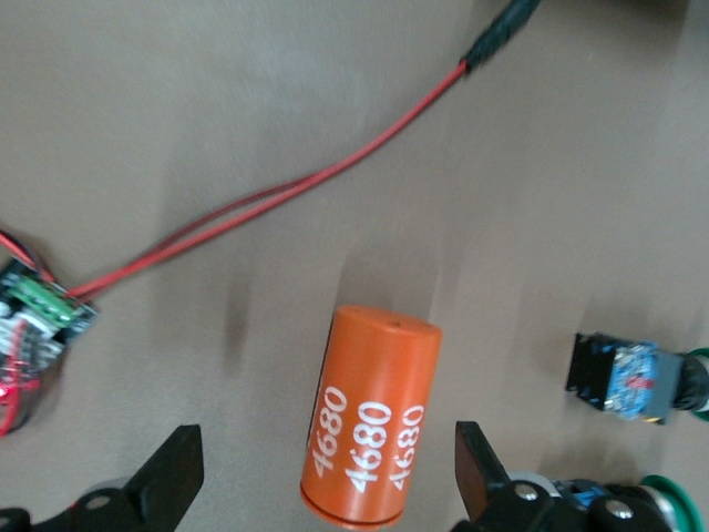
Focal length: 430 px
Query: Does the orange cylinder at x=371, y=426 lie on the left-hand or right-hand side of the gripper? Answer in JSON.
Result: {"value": "right"}
